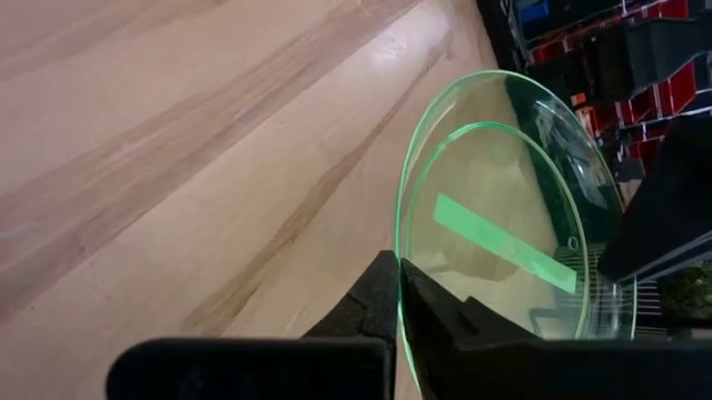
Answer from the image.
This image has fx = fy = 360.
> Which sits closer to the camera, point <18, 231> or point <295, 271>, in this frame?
Point <18, 231>.
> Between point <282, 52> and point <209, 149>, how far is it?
6.5 cm.
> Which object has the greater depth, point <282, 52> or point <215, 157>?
Point <282, 52>.
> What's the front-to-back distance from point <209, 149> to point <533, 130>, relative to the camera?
4.8 cm.
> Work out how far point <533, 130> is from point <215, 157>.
14.8 cm.
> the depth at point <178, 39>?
12.8 cm.
